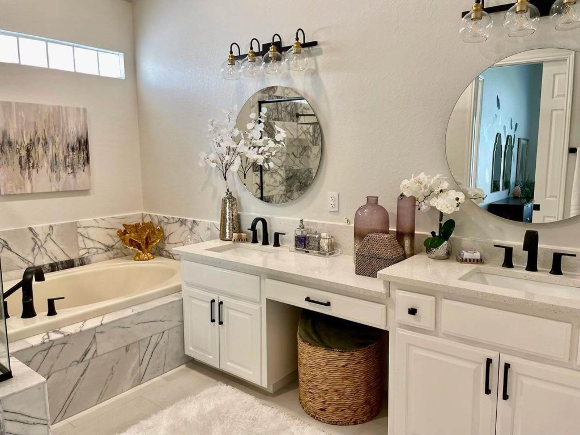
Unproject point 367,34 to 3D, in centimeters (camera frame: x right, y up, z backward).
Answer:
(44, 104, -253)

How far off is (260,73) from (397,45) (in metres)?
1.00

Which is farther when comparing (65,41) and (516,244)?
(65,41)

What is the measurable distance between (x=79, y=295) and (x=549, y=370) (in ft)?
10.7

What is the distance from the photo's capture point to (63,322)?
8.63 feet

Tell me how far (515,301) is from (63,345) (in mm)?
2346

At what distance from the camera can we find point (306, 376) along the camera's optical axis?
2506 mm

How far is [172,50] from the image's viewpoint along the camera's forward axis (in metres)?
3.66

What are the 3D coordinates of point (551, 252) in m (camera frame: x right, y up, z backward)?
(1.21, -0.16, -2.05)

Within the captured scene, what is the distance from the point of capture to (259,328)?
2.60 metres

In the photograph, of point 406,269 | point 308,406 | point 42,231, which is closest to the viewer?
point 406,269

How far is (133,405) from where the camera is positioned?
8.82 ft

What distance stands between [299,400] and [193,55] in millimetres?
2653

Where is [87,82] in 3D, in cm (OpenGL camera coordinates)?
(-168, 112, -368)

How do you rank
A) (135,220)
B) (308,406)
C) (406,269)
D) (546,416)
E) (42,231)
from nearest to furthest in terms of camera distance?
(546,416), (406,269), (308,406), (42,231), (135,220)

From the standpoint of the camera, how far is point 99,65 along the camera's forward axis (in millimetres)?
3797

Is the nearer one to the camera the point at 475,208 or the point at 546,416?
the point at 546,416

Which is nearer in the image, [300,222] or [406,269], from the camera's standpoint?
[406,269]

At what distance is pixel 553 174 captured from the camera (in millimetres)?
2018

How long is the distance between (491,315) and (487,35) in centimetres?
122

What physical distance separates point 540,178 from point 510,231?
0.94 feet

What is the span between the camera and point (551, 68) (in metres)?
1.97

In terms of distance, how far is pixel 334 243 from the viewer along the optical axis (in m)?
2.80
